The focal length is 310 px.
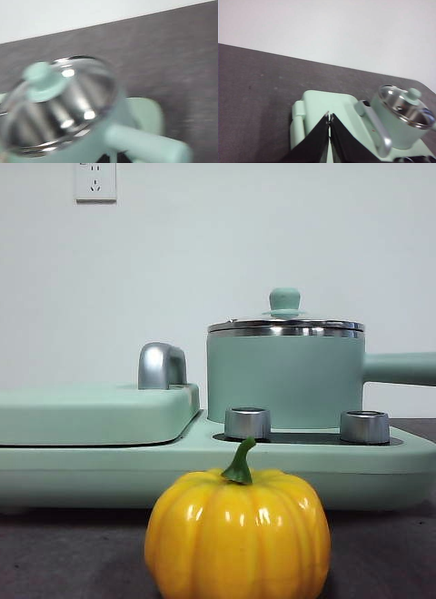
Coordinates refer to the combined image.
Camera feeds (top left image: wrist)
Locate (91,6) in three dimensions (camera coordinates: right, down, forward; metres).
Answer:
(-0.046, -0.196, 0.813)

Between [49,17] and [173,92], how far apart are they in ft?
1.62

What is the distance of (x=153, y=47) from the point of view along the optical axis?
0.64m

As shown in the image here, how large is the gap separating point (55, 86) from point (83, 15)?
0.53 meters

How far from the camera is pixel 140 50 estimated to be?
65.0 cm

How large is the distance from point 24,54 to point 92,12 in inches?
8.60

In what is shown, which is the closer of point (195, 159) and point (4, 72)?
point (195, 159)

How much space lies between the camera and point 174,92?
510 millimetres

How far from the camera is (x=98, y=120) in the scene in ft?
1.01

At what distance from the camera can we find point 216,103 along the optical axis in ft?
1.50

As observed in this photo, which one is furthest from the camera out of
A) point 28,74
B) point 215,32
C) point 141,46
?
point 141,46

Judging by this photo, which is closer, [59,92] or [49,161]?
[49,161]

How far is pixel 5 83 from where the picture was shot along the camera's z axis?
2.469 feet

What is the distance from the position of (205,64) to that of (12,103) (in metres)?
0.33

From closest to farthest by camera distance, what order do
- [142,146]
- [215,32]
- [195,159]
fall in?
[142,146], [195,159], [215,32]

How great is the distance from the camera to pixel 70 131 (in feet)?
0.99

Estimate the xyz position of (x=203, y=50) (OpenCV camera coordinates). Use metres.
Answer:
(0.173, -0.056, 0.570)

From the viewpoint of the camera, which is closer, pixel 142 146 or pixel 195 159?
pixel 142 146

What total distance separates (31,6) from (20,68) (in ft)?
0.63

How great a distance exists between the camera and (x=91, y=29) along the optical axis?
82.4cm

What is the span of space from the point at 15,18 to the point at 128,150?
2.350ft

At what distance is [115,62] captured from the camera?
64.9 cm

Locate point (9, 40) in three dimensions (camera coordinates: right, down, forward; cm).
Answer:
(-30.6, -12.6, 96.4)
